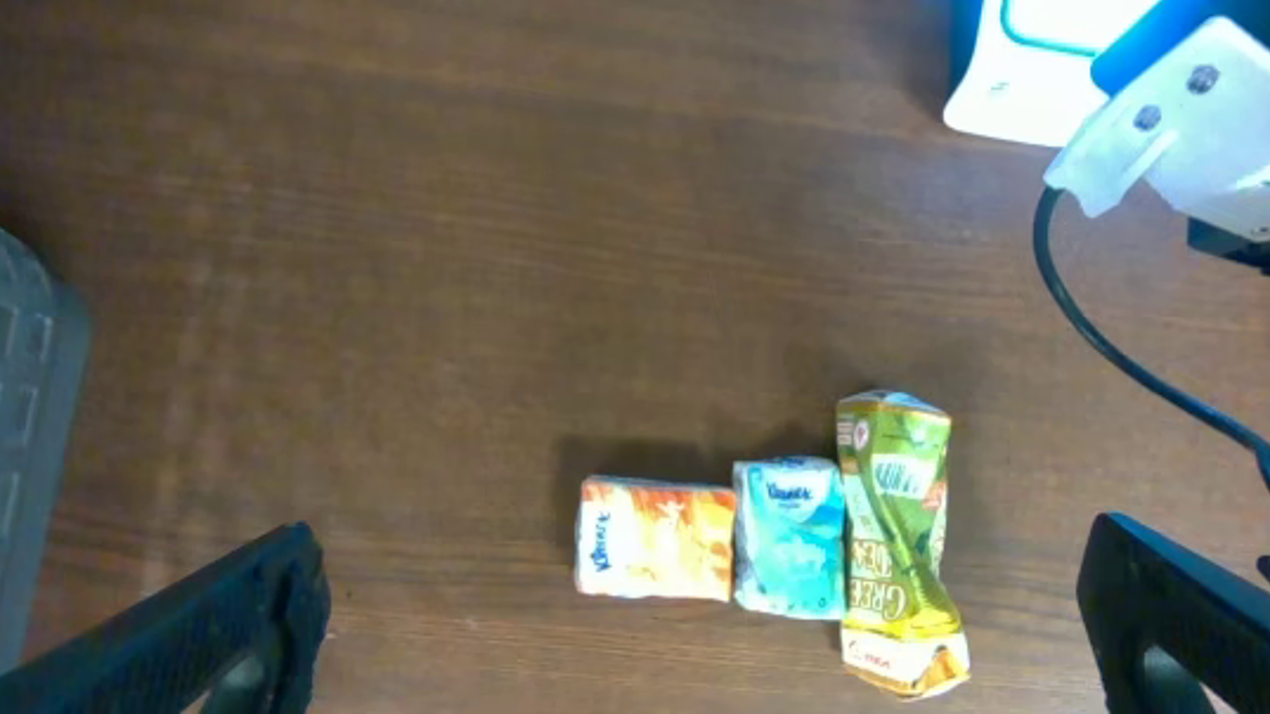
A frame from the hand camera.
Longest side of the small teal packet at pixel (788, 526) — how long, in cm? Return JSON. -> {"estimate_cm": 7.4}
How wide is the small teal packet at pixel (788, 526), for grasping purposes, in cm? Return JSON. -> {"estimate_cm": 5.1}
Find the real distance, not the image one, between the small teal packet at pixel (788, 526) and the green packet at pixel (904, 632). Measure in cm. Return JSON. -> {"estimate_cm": 6.9}
